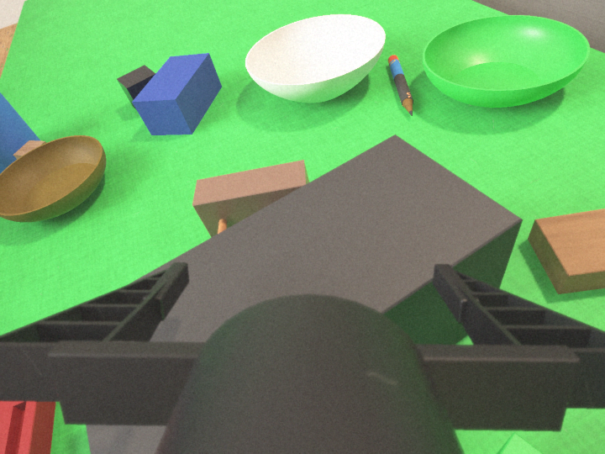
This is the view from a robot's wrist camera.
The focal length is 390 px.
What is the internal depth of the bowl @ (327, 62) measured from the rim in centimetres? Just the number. 4.3
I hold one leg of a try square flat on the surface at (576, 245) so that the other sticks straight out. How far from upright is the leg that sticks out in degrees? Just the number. 0
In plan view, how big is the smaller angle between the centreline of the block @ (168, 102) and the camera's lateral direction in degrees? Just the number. 77
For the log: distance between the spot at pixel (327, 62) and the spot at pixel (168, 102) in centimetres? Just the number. 20.1
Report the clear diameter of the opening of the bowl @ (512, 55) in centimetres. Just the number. 14.0
